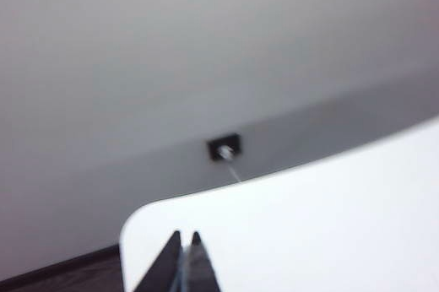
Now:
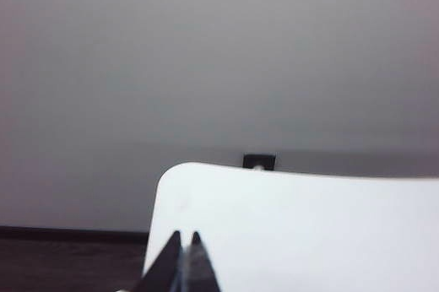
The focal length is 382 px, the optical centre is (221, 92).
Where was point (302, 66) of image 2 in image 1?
[236, 46]
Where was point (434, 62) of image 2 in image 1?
[363, 1]
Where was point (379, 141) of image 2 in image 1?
[331, 90]
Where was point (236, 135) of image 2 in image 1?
[192, 130]
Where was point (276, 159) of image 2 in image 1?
[241, 138]
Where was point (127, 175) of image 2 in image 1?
[95, 203]
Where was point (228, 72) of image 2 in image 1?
[162, 76]
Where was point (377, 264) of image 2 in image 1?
[361, 262]
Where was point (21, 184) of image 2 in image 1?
out of view
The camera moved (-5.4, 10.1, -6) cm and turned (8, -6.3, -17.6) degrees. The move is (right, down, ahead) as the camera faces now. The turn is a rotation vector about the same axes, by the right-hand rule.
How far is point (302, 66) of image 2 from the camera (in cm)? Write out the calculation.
Match in image 1: (236, 46)
Lens distortion: small
With the camera's turn undone = (236, 46) rotated by (-8, 6.3, 17.6) degrees = (283, 112)
Shift in y = 112 - 66 = 46 px
Pixels from centre = 112 - 92 = 20 px
Depth = (focal length * move down - pixels from centre * move ahead) / shift = (382 * 10.1 - 20 * (-6)) / 46 = (3858.2 - (-120)) / 46 = 3978.2 / 46 = 86.5 cm
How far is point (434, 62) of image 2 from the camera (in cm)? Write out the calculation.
Match in image 1: (363, 1)
Lens distortion: small
With the camera's turn undone = (363, 1) rotated by (-8, 6.3, 17.6) degrees = (424, 107)
Shift in y = 107 - 62 = 45 px
Pixels from centre = 107 - 92 = 15 px
Depth = (focal length * move down - pixels from centre * move ahead) / shift = (382 * 10.1 - 15 * (-6)) / 45 = (3858.2 - (-90)) / 45 = 3948.2 / 45 = 87.7 cm
